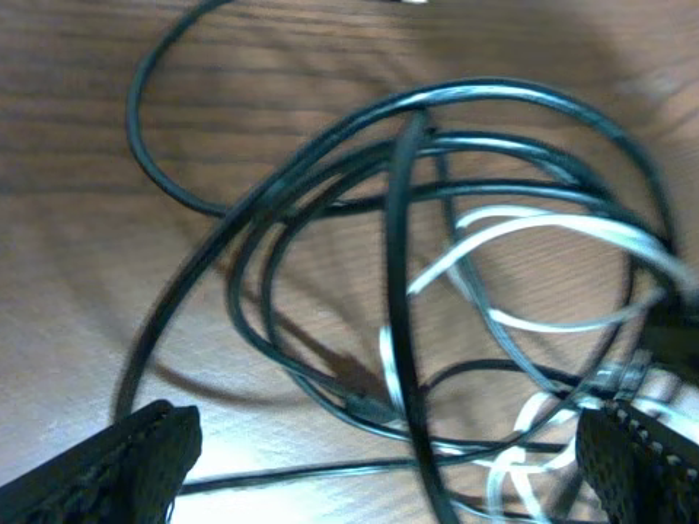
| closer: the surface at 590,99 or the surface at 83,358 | the surface at 83,358 |
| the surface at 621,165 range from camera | 0.328 metres |
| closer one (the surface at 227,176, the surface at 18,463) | the surface at 18,463 |
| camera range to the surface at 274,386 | 0.211 metres |
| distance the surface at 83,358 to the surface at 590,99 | 0.337 metres |
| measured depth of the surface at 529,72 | 0.297 metres |
